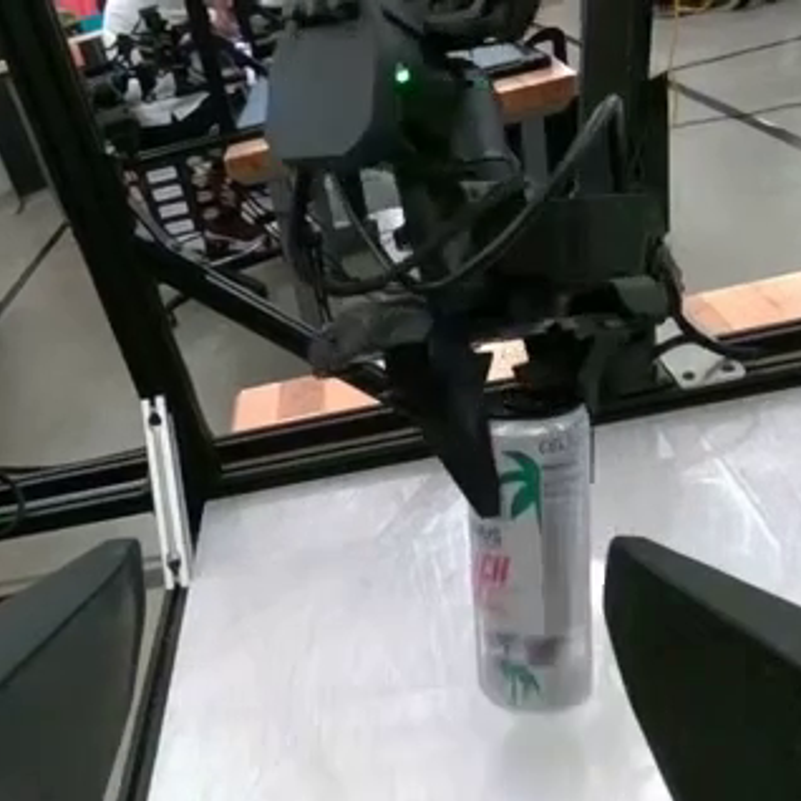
Planning a pinch grasp: is the canned beverage narrower than the 4 cm finger gap? Reply YES or NO. -> NO.
